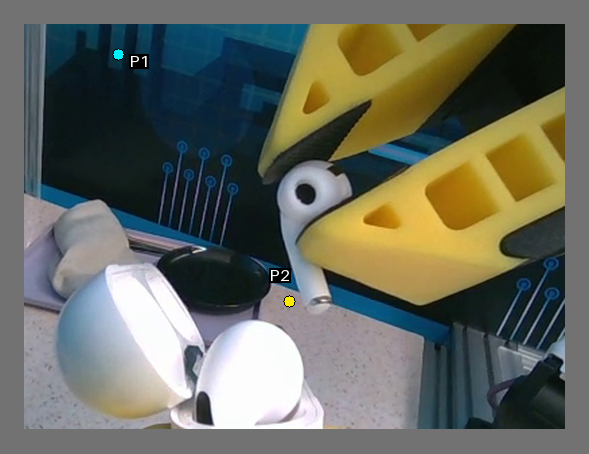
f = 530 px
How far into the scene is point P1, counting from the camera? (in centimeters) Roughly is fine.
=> Approximately 77 cm
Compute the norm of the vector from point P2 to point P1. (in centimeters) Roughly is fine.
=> Approximately 44 cm
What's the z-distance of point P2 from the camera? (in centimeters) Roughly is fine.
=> Approximately 71 cm
